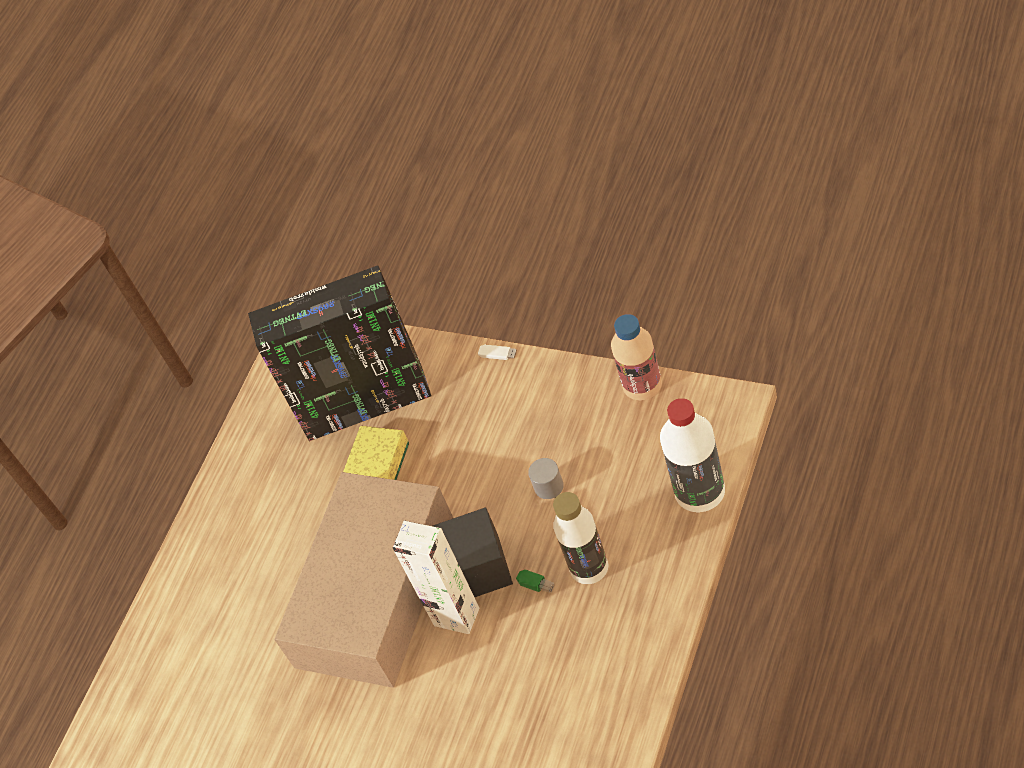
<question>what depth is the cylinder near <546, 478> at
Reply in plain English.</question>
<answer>Looks like 6.9 ft.</answer>
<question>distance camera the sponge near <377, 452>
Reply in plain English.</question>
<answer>7.2 ft from the camera.</answer>
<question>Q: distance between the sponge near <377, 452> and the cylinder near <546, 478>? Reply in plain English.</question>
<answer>Somewhere around 0.8 ft.</answer>
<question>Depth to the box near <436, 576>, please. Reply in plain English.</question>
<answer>Somewhere near 6.3 ft.</answer>
